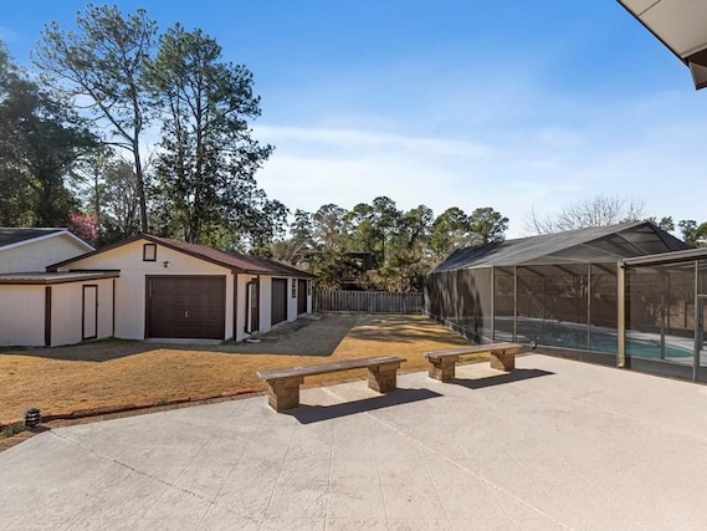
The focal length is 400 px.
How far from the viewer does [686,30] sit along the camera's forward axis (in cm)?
247

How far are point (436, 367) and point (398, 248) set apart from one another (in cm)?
2489

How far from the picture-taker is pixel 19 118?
800 inches

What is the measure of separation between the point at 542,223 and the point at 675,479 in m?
26.6

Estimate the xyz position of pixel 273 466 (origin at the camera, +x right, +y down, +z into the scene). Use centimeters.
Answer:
(-69, 174, 343)

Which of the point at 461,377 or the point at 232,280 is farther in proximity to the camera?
the point at 232,280

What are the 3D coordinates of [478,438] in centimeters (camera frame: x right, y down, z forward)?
(129, 178, 411)

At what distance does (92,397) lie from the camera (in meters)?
5.55

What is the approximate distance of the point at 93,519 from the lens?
262 centimetres

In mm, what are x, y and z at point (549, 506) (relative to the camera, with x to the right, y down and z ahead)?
(1396, 1714, 2850)

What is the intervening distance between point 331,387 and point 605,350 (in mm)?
5696

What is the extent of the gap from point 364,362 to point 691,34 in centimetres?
464

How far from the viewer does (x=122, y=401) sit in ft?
17.5

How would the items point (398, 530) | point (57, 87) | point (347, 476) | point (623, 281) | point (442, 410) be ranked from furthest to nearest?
point (57, 87) → point (623, 281) → point (442, 410) → point (347, 476) → point (398, 530)

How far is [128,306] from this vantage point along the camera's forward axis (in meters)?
11.7

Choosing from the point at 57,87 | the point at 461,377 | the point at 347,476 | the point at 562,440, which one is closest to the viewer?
the point at 347,476

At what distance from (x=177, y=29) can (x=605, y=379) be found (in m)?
25.3

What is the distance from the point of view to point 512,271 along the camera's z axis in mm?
9845

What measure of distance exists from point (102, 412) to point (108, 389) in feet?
4.64

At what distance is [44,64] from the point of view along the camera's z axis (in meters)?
20.7

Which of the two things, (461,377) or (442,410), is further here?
(461,377)

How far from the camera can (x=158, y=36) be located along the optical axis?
22.3 meters

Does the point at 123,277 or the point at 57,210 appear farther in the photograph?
the point at 57,210
